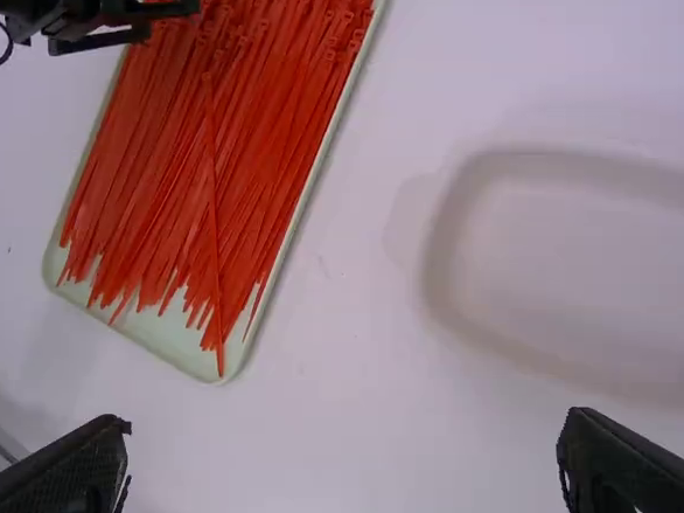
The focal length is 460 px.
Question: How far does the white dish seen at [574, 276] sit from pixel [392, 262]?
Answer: 12.3 centimetres.

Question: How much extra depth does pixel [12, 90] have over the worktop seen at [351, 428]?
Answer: 21.1 centimetres.

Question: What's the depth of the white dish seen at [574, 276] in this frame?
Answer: 29.3 centimetres.

